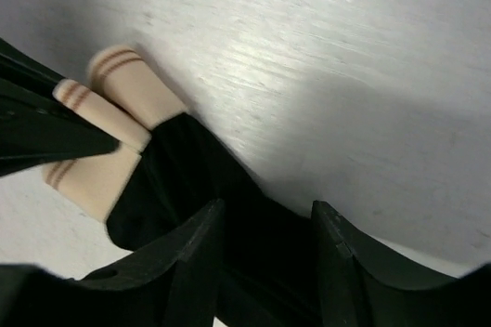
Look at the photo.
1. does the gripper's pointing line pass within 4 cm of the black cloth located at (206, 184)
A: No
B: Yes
B
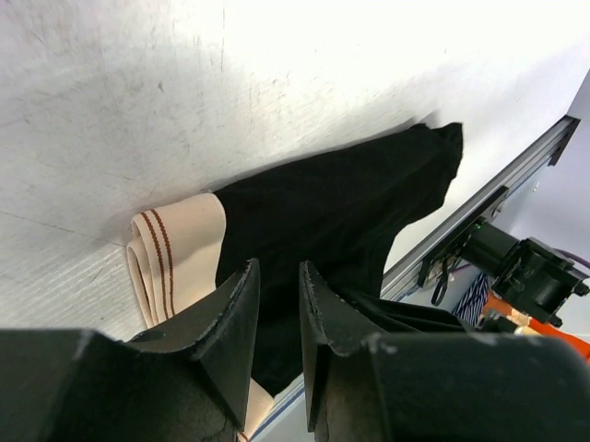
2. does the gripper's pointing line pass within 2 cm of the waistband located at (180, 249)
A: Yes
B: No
B
